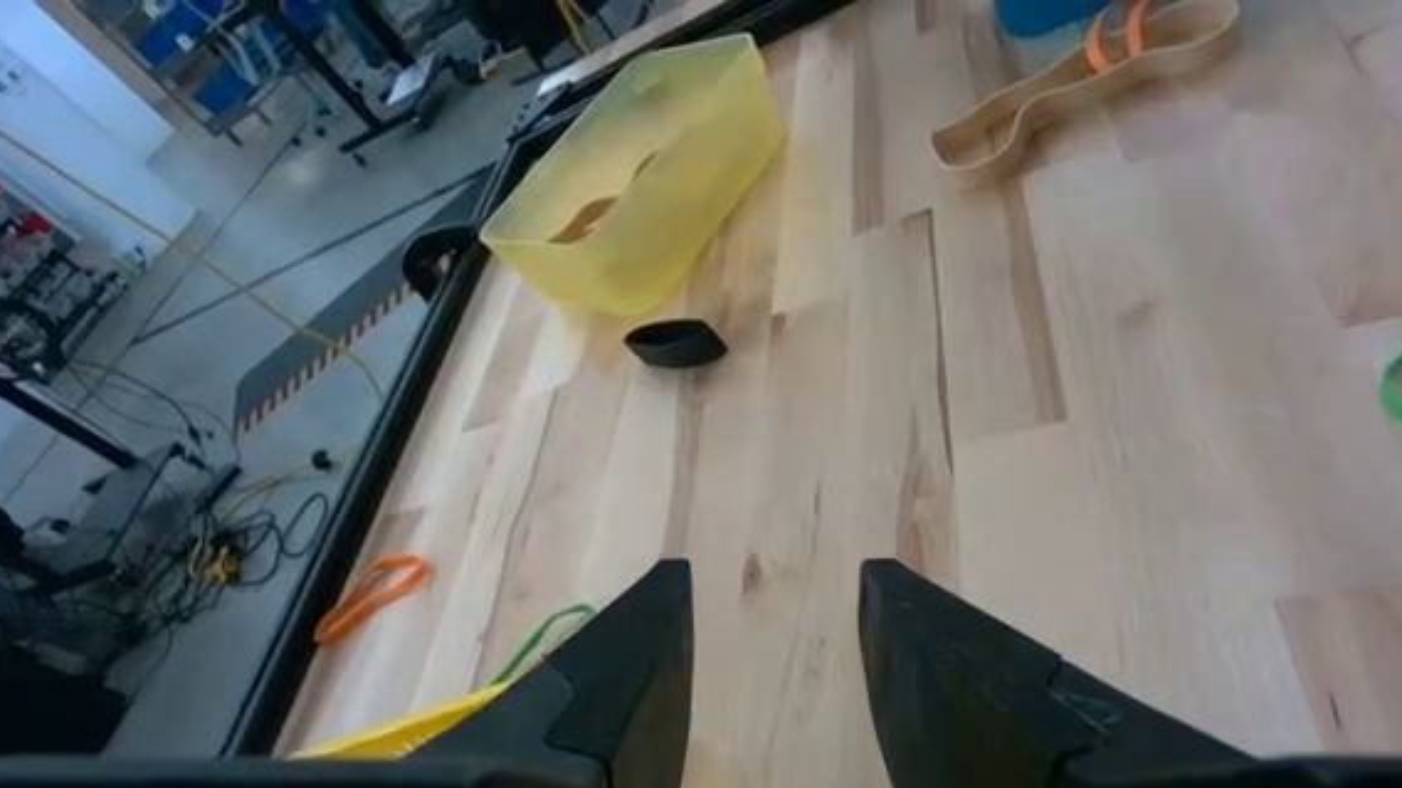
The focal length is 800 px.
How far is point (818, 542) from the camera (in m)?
0.319
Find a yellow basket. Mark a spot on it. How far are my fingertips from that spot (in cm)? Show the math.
Where the fingertips would meet: at (779, 592), depth: about 11.0 cm
Yellow basket: at (608, 221), depth: about 45.0 cm
Forward = object depth - fingertip depth = 45.0 - 11.0 = 34.0 cm
Right of the fingertips: about -6.5 cm
Down from the fingertips: about -14.9 cm
Total distance = sqrt(forward^2 + right^2 + down^2) = sqrt(34.0^2 + (-6.5)^2 + (-14.9)^2) = 37.7 cm
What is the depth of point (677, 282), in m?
0.486
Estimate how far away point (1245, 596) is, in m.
0.230
